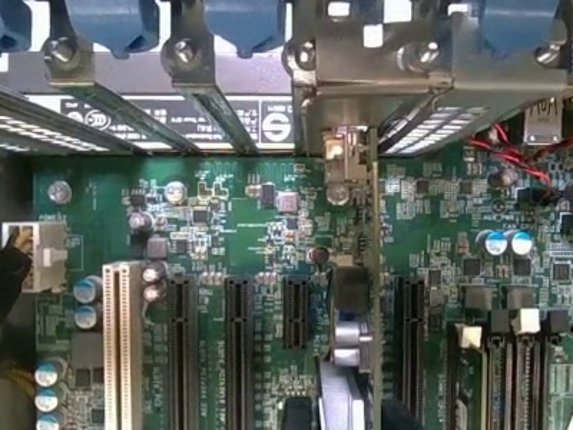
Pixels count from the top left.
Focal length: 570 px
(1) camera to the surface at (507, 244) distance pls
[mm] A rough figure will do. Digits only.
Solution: 200
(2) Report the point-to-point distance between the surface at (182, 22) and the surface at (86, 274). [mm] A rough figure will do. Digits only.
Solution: 137
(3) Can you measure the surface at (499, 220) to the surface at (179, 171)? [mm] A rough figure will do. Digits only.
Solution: 118
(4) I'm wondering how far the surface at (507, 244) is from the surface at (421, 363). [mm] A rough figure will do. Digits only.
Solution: 53
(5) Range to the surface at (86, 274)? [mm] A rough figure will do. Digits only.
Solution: 207
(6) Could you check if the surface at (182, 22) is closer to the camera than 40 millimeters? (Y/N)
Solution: N
